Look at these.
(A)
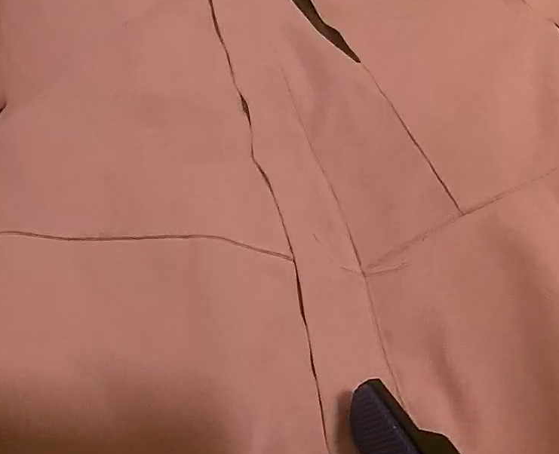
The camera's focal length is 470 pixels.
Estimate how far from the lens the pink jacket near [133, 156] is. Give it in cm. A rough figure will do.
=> 17
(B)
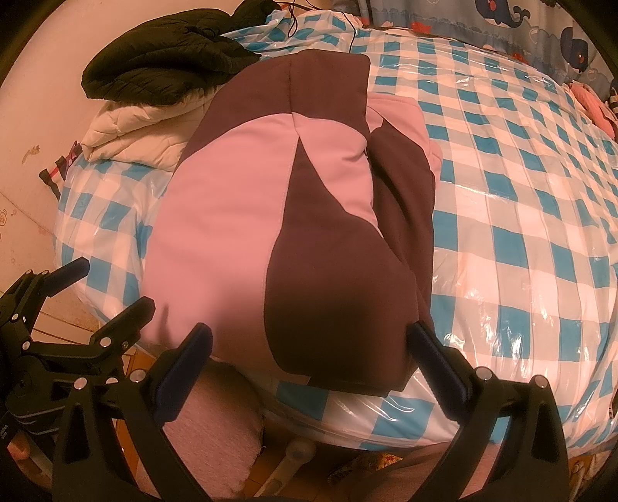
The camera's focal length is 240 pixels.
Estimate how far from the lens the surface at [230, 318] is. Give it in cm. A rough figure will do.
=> 14
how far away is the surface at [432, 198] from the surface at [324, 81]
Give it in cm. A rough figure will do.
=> 14
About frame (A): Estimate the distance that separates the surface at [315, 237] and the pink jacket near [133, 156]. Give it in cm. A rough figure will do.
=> 7
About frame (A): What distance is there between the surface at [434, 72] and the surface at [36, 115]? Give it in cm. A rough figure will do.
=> 20
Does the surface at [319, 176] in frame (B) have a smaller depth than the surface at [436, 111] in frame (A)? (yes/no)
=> yes
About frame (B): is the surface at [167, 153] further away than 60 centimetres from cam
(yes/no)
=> no
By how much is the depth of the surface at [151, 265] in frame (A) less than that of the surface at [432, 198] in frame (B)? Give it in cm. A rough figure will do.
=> 4
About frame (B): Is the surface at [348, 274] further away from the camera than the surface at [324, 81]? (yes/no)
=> no
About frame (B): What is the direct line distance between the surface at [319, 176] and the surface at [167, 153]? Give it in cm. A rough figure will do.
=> 38
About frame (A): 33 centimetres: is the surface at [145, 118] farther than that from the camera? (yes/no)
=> no
